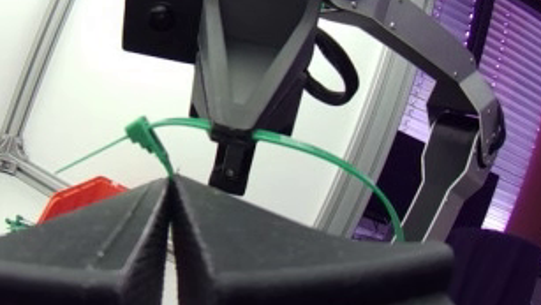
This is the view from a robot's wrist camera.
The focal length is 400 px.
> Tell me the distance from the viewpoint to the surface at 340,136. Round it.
81 centimeters
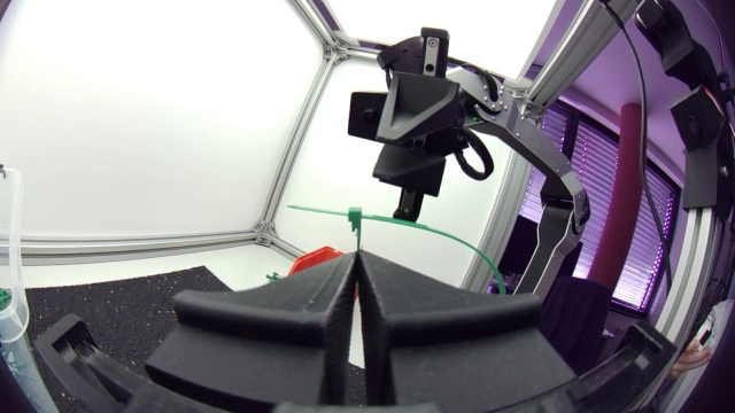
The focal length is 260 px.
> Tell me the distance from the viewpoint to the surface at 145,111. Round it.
38 centimeters
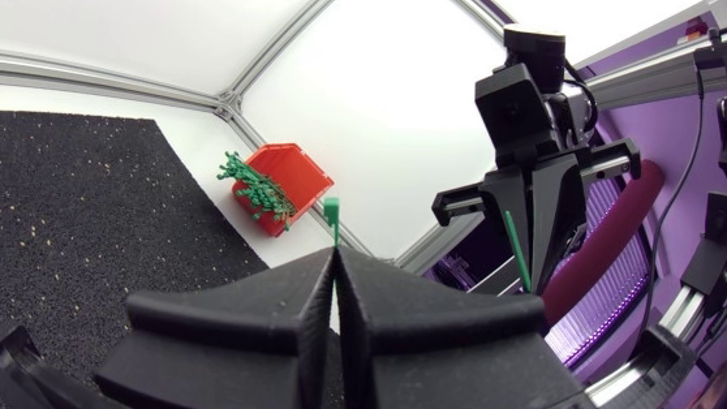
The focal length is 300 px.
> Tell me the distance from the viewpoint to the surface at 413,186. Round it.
81 centimeters
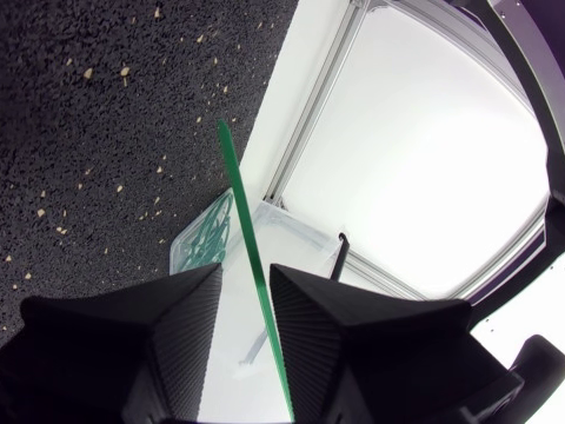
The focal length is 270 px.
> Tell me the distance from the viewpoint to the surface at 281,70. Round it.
34 centimeters
